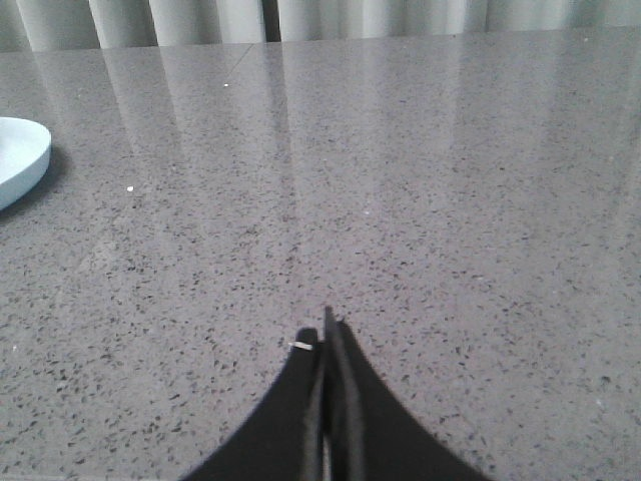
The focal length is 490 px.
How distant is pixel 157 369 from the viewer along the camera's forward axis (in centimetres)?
19.3

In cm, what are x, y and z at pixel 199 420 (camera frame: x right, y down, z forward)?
(-4.1, 6.6, 17.2)

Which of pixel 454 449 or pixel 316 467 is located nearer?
pixel 316 467

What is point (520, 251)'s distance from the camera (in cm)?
24.5

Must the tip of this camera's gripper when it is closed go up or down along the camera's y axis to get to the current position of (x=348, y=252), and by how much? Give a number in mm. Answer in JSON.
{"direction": "up", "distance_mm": 20}

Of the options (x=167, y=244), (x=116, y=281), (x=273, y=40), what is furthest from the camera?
(x=273, y=40)

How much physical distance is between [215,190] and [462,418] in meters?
0.209

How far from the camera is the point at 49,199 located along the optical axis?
0.320 metres

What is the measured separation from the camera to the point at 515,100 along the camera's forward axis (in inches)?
17.04

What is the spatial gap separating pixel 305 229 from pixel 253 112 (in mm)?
208

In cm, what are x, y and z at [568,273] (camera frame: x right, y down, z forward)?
(11.6, 2.0, 22.9)

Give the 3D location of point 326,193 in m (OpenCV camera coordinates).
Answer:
(0.005, -0.022, 0.306)

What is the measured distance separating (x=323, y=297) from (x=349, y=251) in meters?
0.038

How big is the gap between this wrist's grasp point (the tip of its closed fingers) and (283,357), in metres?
0.082

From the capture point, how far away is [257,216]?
0.287 meters

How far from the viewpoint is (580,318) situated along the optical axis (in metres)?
0.204

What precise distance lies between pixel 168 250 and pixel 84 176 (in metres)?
0.128

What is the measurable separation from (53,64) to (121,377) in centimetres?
59.5

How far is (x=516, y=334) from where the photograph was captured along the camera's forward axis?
19.8 centimetres

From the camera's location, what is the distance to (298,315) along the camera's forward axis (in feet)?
0.703

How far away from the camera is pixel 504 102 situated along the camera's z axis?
429 mm

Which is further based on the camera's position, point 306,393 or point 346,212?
point 346,212

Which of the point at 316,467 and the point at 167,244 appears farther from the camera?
the point at 167,244

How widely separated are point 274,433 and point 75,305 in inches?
7.41

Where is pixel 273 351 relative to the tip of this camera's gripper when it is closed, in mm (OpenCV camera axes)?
(-20, 17, 81)

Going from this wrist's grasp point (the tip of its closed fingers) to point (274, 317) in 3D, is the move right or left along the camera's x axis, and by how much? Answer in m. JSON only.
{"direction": "left", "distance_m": 0.021}

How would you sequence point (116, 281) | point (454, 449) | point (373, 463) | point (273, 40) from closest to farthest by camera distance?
point (373, 463), point (454, 449), point (116, 281), point (273, 40)
